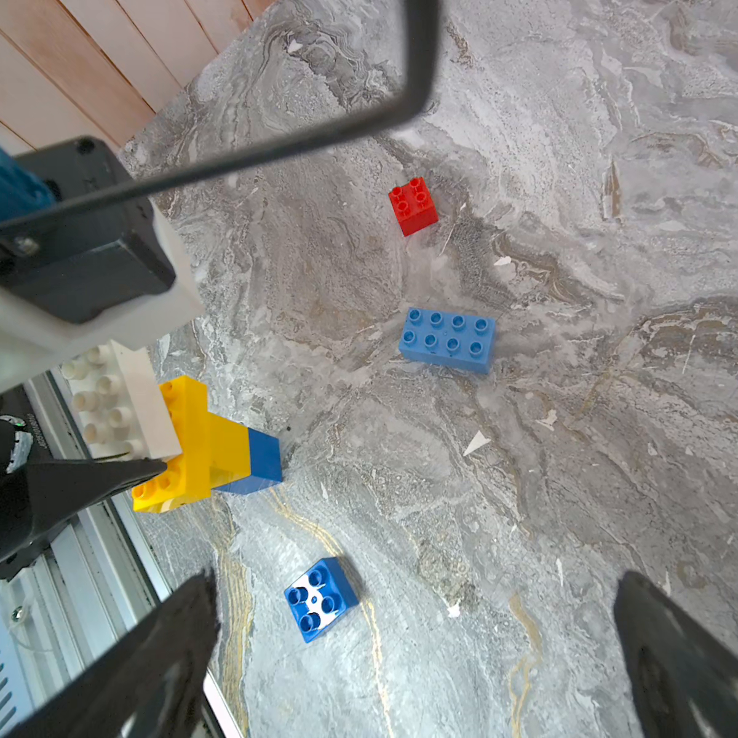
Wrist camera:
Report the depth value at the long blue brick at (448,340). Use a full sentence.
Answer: From the viewpoint of this photo, the long blue brick at (448,340) is 289 mm away.
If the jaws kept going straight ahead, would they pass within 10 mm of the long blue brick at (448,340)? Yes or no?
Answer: no
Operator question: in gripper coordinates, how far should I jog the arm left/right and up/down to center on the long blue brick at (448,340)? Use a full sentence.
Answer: To center the long blue brick at (448,340) on the tool axis, the gripper moves 18 mm right and 27 mm down.
